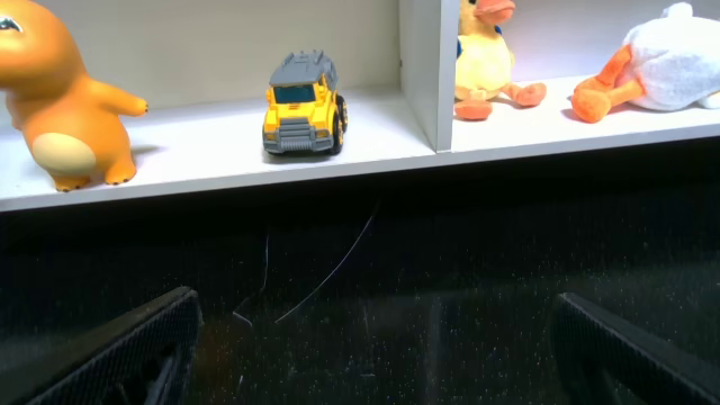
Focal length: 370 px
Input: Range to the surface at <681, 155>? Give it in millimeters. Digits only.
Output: 447
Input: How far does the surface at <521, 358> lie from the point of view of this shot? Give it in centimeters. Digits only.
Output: 24
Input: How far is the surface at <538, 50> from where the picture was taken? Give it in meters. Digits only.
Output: 0.41
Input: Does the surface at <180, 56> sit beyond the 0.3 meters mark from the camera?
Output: yes
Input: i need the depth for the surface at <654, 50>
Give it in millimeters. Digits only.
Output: 295
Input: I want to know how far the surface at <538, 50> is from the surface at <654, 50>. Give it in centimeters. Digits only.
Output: 13
